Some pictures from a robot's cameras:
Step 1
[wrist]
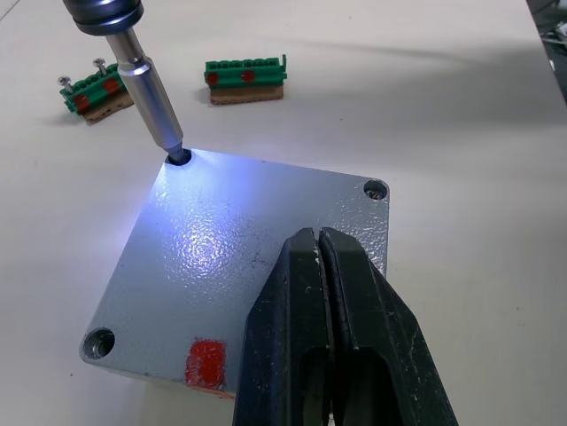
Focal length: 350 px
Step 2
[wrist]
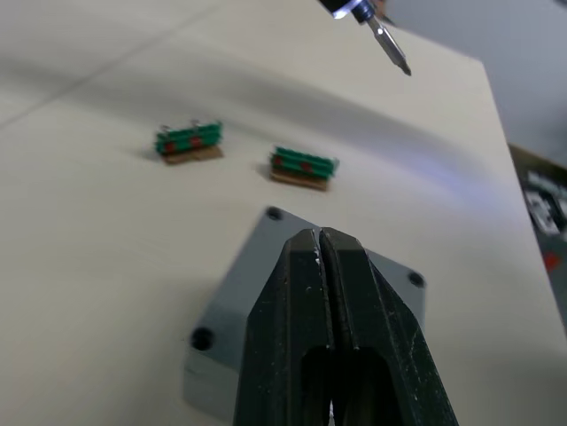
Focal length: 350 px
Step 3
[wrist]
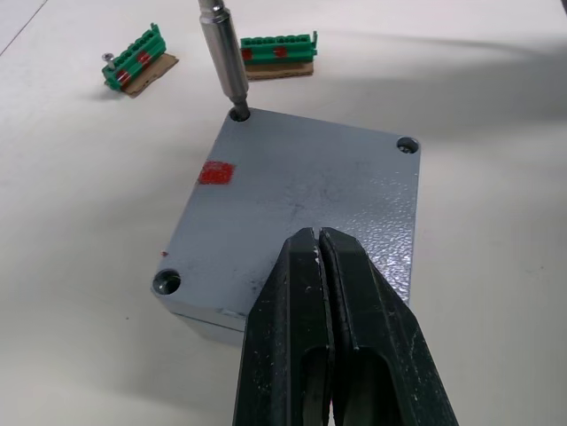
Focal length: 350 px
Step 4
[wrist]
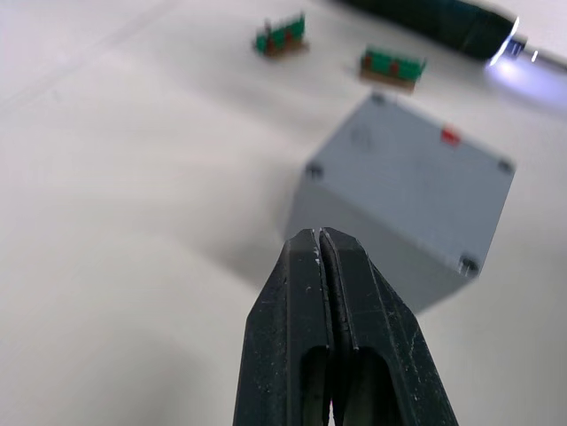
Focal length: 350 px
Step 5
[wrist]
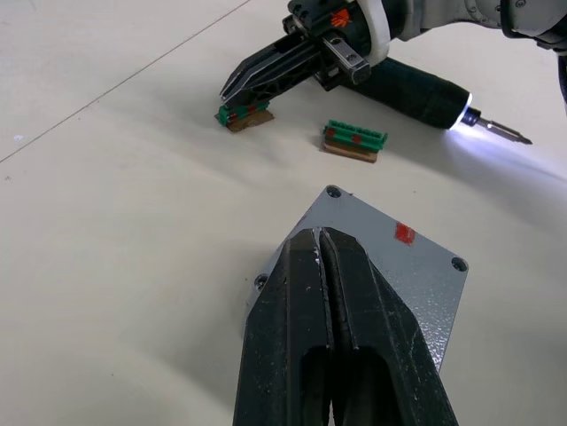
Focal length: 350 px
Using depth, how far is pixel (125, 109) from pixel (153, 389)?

7.9 in

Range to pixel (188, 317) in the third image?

4.1 in

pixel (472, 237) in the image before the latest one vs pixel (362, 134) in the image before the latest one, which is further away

Pixel (362, 134) in the image before the latest one

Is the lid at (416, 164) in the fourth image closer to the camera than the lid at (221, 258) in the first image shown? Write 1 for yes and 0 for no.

0

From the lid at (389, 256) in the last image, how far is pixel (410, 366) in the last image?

3.8 in

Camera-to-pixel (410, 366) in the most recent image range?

2.2 in

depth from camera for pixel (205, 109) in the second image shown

11.9 in

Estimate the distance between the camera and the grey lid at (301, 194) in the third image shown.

4.4 in

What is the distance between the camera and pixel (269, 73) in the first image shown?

7.9 in

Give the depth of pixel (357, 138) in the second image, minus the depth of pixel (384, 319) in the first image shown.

10.6 in

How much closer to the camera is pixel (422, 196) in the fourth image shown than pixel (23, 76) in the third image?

3.4 in

